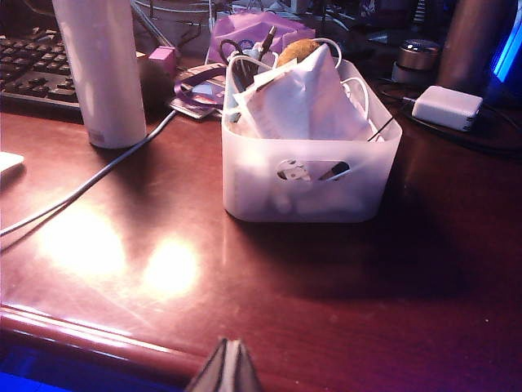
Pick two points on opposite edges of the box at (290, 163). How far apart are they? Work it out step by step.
Actual size ≈ 14.3 cm
Endpoints: (222, 148), (385, 185)
Size in pixels = sqrt((385 - 222)^2 + (185 - 148)^2) = 167 px
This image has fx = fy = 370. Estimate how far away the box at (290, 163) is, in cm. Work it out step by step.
Depth = focal length * actual size / size in pixels = 370 * 14.3 / 167 = 31.7 cm
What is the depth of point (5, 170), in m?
0.373
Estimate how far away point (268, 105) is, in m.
0.304
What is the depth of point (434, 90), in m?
0.549
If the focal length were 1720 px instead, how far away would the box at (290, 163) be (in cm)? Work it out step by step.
Depth = focal length * actual size / size in pixels = 1720 * 14.3 / 167 = 147.3 cm
